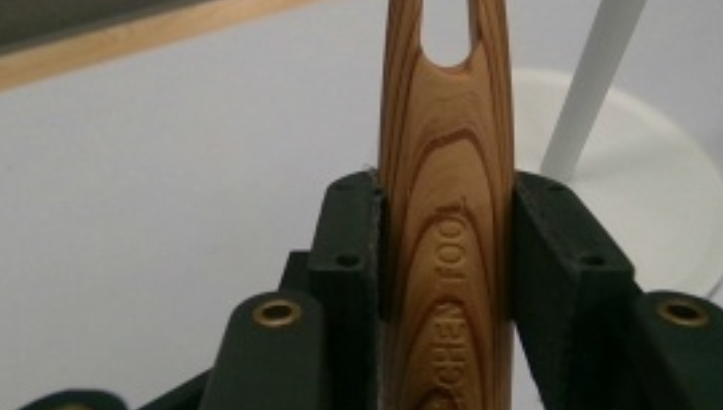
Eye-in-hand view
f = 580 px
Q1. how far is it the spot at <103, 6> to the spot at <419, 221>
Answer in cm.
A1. 180.4 centimeters

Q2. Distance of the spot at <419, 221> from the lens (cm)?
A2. 9.3 centimeters

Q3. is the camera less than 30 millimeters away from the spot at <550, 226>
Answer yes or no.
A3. no

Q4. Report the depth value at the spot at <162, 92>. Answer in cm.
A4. 39.1 centimeters

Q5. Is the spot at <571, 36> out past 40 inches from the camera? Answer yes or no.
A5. no

